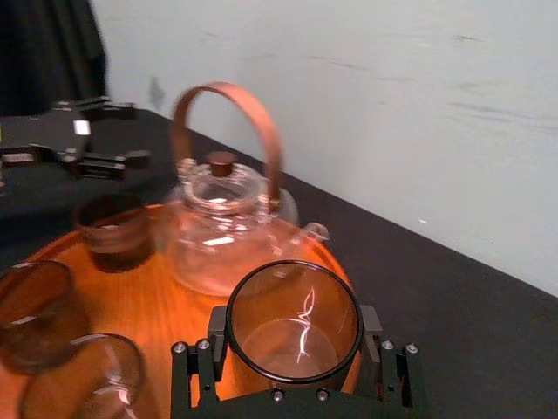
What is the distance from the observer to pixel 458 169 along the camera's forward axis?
37.5 cm

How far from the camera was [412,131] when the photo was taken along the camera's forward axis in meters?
0.39

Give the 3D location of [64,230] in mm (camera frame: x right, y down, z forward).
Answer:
(-270, 19, 424)

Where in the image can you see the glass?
(295, 308)

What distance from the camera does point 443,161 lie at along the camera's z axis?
1.255 feet

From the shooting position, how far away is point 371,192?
1.536 feet

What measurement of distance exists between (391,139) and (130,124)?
580 millimetres

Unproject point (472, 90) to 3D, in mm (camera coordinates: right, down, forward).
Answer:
(188, -123, 335)

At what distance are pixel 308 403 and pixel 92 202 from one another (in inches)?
13.12

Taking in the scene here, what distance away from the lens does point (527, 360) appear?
0.29 metres

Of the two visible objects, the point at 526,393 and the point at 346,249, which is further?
the point at 346,249

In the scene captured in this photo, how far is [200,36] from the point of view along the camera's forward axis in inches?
23.29

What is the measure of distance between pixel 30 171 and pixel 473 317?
2.155 ft

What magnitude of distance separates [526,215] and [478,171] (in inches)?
2.49

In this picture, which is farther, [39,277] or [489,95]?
[489,95]

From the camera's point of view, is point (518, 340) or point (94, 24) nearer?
point (518, 340)

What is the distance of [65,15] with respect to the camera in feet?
2.69

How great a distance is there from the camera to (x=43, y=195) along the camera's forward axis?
1.610 ft
